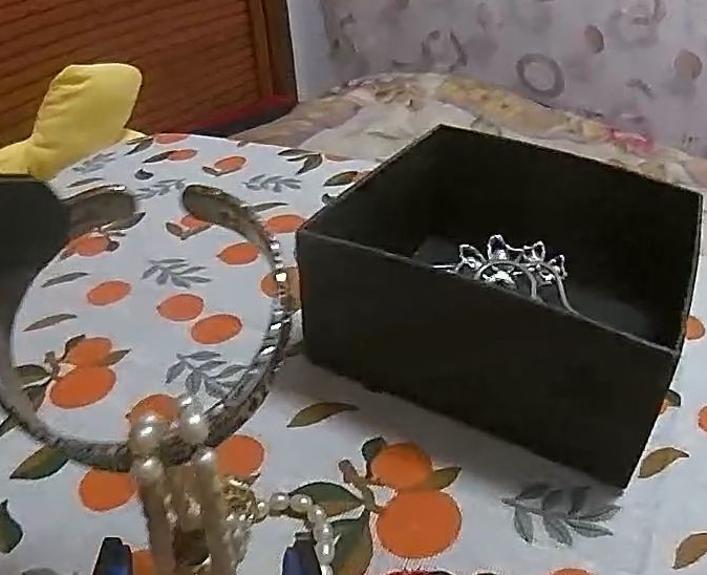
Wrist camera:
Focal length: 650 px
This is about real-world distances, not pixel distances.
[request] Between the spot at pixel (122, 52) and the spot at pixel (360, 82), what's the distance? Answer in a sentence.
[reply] I get 0.582 m.
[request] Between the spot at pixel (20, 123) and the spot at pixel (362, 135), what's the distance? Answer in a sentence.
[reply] I get 0.587 m.
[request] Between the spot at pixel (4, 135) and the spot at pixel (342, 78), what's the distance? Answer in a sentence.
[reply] I get 1.709 m.
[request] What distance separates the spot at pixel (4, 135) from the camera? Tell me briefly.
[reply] Roughly 0.819 m from the viewpoint.
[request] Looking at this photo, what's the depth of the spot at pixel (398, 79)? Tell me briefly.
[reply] Somewhere near 1.418 m.
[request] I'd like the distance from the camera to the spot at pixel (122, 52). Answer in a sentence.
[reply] That's 0.991 m.
